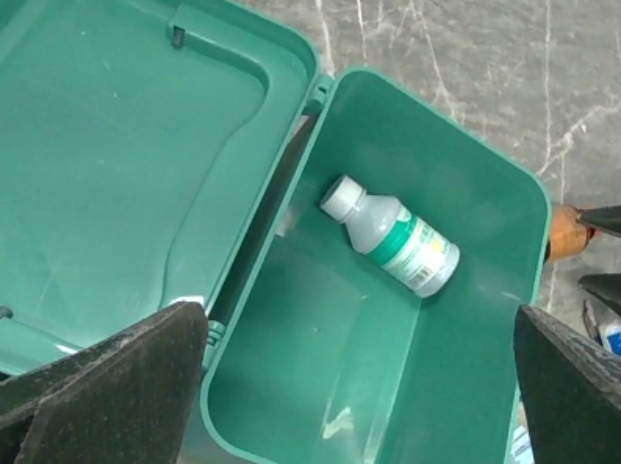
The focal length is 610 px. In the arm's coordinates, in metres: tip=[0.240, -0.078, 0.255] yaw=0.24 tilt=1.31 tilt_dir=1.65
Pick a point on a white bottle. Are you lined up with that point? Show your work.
White bottle: pixel (388, 232)
Where the gripper would land if lowered straight down: (166, 418)
Offset right in the image ≈ 0.118 m
Offset up in the image ≈ 0.125 m
Image right, in the arm's axes = (cos(yaw), sin(yaw)) = (cos(0.24), sin(0.24)) = (0.971, 0.238)
Image up, in the arm's axes = (-sin(yaw), cos(yaw)) = (-0.238, 0.971)
Move = offset right * image right + offset up * image up = 0.118 * (0.971, 0.238) + 0.125 * (-0.238, 0.971) = (0.085, 0.149) m
New position = tip + move = (0.240, -0.078) + (0.085, 0.149) = (0.325, 0.071) m
Distance to move = sqrt(0.085^2 + 0.149^2) = 0.172 m
Lined up (within 0.02 m)? 0.172 >= 0.02, so no
